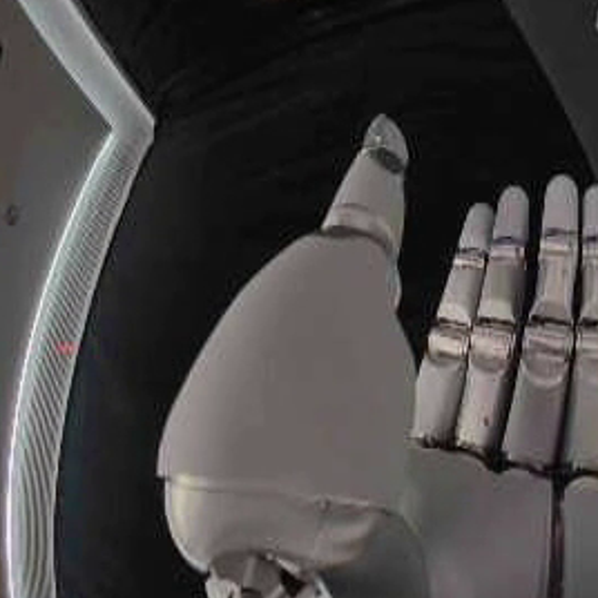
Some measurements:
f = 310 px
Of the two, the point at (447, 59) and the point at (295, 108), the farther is the point at (295, 108).
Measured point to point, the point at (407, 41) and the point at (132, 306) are 133.9 centimeters apart.
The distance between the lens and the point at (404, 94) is 84.5 centimeters.
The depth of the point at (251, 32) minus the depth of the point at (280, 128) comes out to 20.4 centimeters.
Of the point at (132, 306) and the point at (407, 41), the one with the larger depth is the point at (132, 306).
